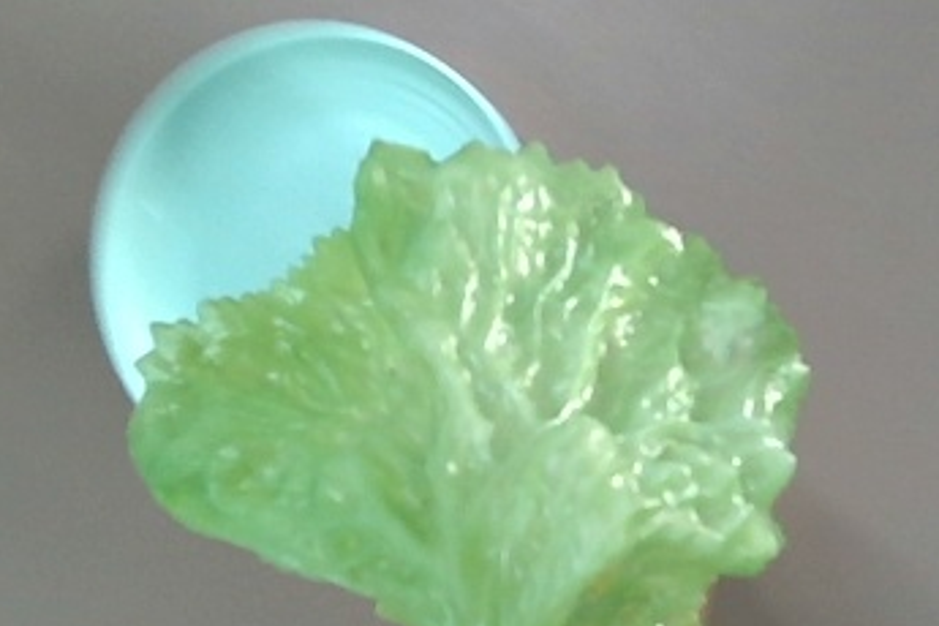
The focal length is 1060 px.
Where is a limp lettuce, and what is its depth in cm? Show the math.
Position in the image: (504, 415)
Endpoints: (383, 613), (794, 336)
Size in the image = sqrt((794 - 383)^2 + (613 - 336)^2) = 496 px
True size: about 7.5 cm
Depth = focal length * true size / size in the image = 1060 * 7.5 / 496 = 16.0 cm
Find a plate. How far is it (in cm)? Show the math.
Position in the image: (232, 167)
Endpoints: (91, 276), (428, 55)
Size in the image = sqrt((428 - 91)^2 + (276 - 55)^2) = 403 px
True size: about 17.4 cm
Depth = focal length * true size / size in the image = 1060 * 17.4 / 403 = 45.8 cm
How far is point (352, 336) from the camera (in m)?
0.16
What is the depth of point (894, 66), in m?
0.42
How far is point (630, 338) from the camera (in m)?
0.16
